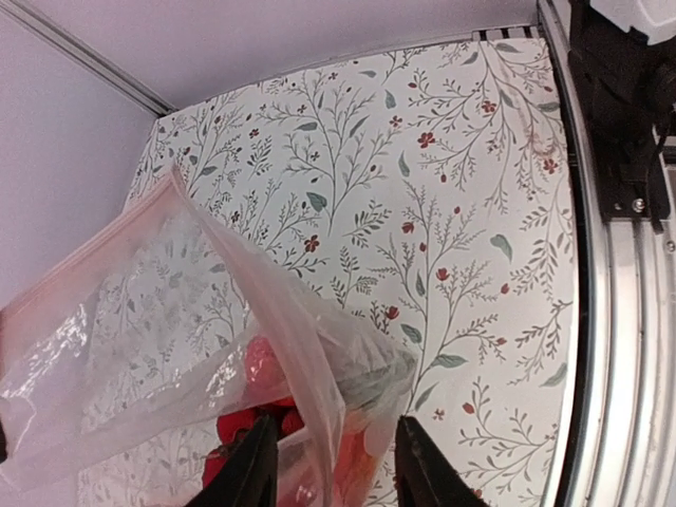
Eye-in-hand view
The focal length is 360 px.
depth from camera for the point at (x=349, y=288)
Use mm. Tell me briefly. Maybe 344 millimetres.
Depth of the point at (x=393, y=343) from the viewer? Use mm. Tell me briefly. Close to 308 millimetres.
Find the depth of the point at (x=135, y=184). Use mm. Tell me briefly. Somewhere near 607 millimetres.
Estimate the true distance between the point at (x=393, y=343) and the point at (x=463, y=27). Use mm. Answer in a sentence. I'd say 419 millimetres.
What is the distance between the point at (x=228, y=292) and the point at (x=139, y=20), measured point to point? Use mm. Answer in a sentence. I'd say 474 millimetres.
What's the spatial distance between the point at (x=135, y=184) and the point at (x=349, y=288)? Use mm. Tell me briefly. Best guess: 499 millimetres.
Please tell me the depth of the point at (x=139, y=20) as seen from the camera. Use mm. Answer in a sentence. I'd say 453 millimetres.
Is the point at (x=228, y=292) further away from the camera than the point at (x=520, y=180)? yep
